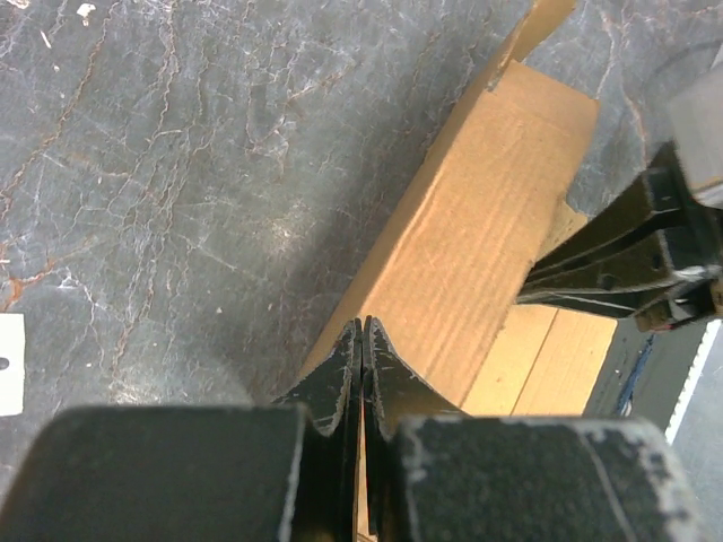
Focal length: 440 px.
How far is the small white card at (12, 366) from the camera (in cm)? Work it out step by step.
True span ≈ 4.4 cm
Edges: (12, 314), (12, 414)
Apparent span = 414 - 314 = 100 px
Depth = focal length · true span / apparent span = 440 · 4.4 / 100 = 19.4 cm
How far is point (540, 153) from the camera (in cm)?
18.2
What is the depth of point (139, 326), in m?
0.21
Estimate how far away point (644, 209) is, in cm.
19.0
